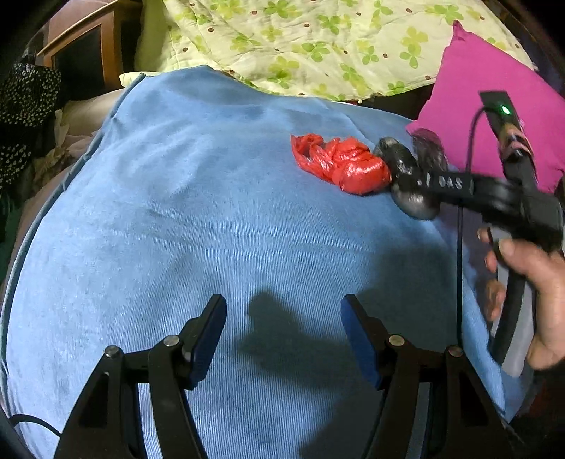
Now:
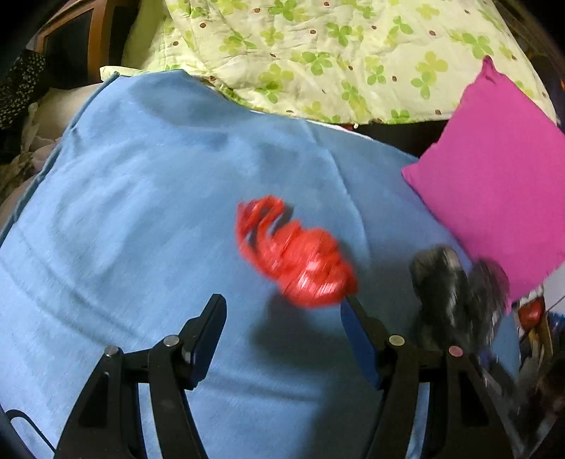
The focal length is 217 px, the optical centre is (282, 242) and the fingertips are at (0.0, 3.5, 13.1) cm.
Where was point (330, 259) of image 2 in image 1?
[366, 154]
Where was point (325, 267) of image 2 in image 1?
[364, 158]
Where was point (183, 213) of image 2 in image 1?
[243, 150]
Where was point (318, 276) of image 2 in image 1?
[362, 163]
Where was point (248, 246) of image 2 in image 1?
[305, 159]
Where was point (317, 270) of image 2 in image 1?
[359, 160]
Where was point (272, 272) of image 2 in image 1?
[327, 171]
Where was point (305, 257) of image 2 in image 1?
[348, 154]
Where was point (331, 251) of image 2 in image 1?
[365, 150]
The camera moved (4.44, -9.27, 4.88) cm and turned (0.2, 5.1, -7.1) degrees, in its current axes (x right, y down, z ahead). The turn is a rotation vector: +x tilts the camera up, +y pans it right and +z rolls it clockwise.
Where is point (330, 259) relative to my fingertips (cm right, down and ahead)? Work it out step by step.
Same point in image 1: (366, 154)
Lens distortion: too large to triangulate
Estimated depth ~ 15.5 cm
Right of the camera = (x - centre x) * depth / focal length = (330 - 282) * 15.5 / 217 = 3.4 cm
Down from the camera = (y - centre y) * depth / focal length = (259 - 242) * 15.5 / 217 = 1.2 cm
Offset = (right, down, depth) - fingertips = (3.4, 1.2, 15.5) - (0.0, 3.5, 13.1) = (3.4, -2.3, 2.4) cm
Would closing now pinch that exact spot? no
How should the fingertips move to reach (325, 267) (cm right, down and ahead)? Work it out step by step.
Same point in image 1: (364, 158)
Lens distortion: too large to triangulate
Estimated depth ~ 15.2 cm
Right of the camera = (x - centre x) * depth / focal length = (325 - 282) * 15.2 / 217 = 3.0 cm
Down from the camera = (y - centre y) * depth / focal length = (267 - 242) * 15.2 / 217 = 1.8 cm
Offset = (right, down, depth) - fingertips = (3.0, 1.8, 15.2) - (0.0, 3.5, 13.1) = (3.0, -1.7, 2.1) cm
Would closing now pinch that exact spot? no
